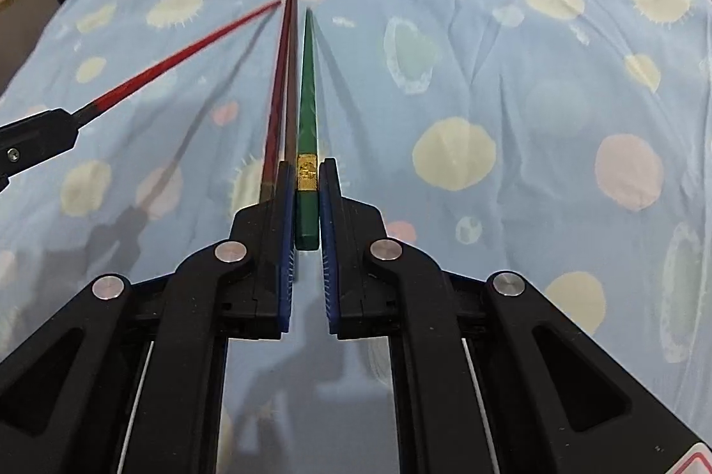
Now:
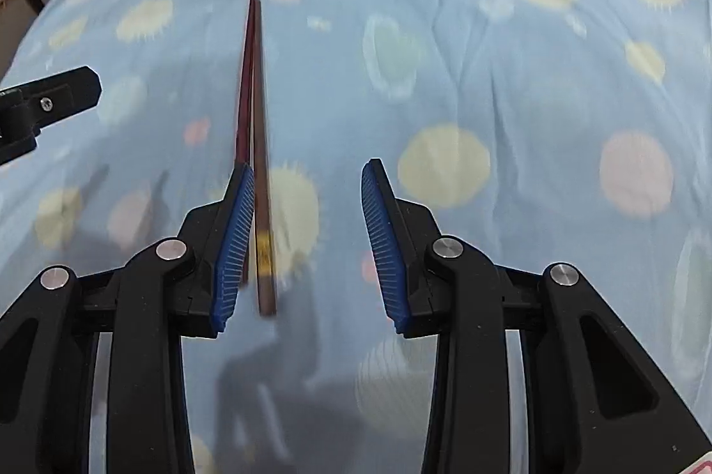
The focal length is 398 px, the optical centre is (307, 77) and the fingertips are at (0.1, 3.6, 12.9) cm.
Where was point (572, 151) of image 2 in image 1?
[572, 147]
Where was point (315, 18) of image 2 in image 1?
[340, 16]
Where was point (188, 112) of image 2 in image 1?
[217, 96]
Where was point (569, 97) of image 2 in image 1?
[571, 99]
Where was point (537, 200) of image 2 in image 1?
[538, 189]
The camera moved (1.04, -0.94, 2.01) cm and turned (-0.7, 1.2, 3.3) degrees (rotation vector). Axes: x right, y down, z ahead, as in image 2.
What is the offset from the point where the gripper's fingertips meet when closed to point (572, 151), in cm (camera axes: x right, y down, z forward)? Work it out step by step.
Match in image 1: (572, 147)
Lens distortion: too large to triangulate
Estimated depth ≈ 16.6 cm
Right of the camera ≈ 13.4 cm
Down from the camera ≈ 3.8 cm
From the fingertips = (right, down, depth) - fingertips = (13.4, 3.8, 16.6) - (0.1, 3.6, 12.9) = (13.3, 0.2, 3.7) cm
Is that point where the fingertips would close? no
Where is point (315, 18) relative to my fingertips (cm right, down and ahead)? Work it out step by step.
Match in image 1: (340, 16)
Lens distortion: small
Corrected for the turn = (340, 16) rotated by (0.7, -1.2, -3.3) degrees = (328, 10)
Shift in x = 328 - 315 = 13 px
Pixels from centre = 328 - 307 = 21 px
Depth = (focal length · move right - pixels from centre · move ahead) / shift = (398 · 1.04 - 21 · 2.01) / 13 = (413.92 - 42.21) / 13 = 371.71 / 13 = 28.6 cm
Right of the camera = (x - centre x) · depth / focal length = (315 - 307) · 28.6 / 398 = 0.6 cm
Down from the camera = (y - centre y) · depth / focal length = (18 - 77) · 28.6 / 398 = -4.2 cm
From the fingertips = (right, down, depth) - fingertips = (0.6, -4.2, 28.6) - (0.1, 3.6, 12.9) = (0.5, -7.8, 15.7) cm
Is that point where the fingertips would close? no
